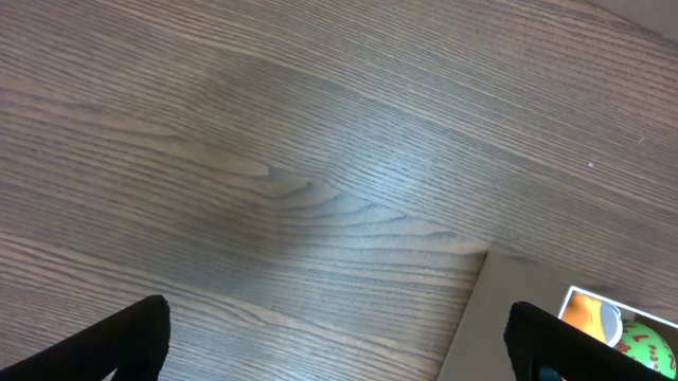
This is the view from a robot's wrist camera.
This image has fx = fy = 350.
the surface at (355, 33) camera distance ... 12.0 inches.
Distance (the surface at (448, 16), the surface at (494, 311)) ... 10.5 inches.
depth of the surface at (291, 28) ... 11.7 inches.
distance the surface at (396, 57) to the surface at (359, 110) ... 2.3 inches.
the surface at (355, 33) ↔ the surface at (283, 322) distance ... 10.6 inches.
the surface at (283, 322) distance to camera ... 12.4 inches.
